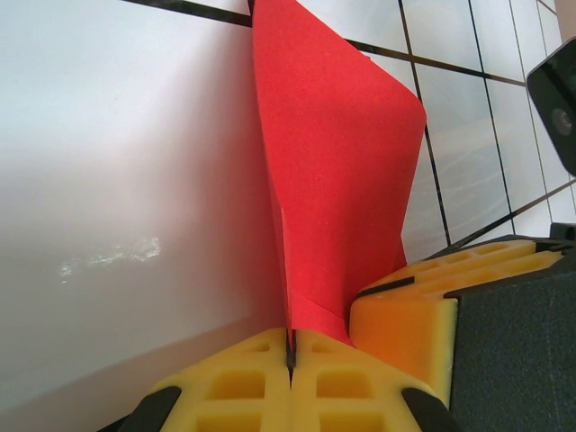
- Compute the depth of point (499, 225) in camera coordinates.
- 23.4 centimetres
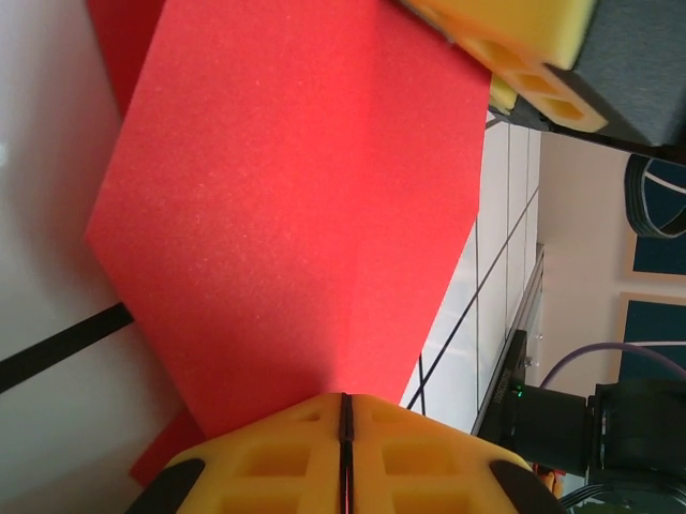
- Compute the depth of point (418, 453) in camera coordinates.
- 7.2 centimetres
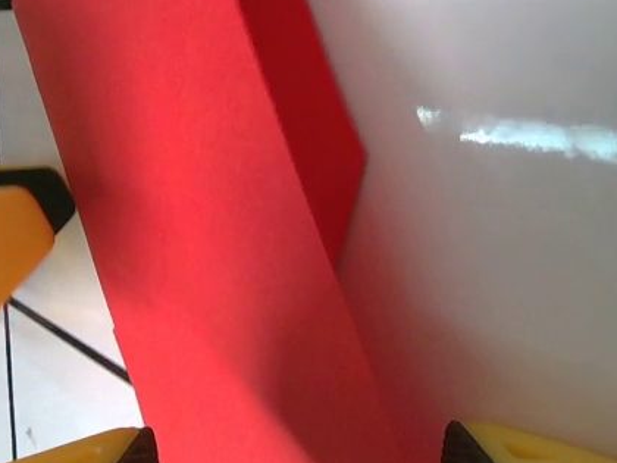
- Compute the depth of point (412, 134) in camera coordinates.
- 9.3 centimetres
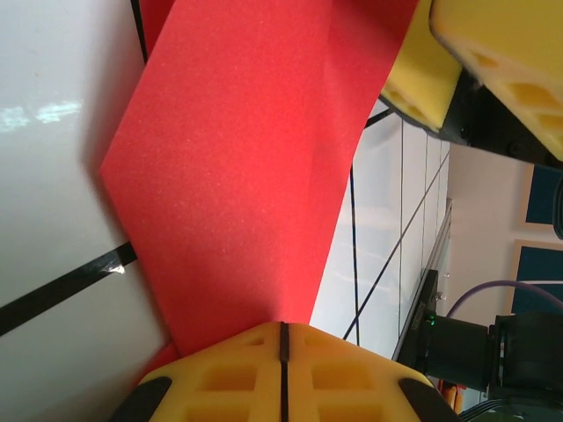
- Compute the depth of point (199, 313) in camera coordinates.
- 7.8 centimetres
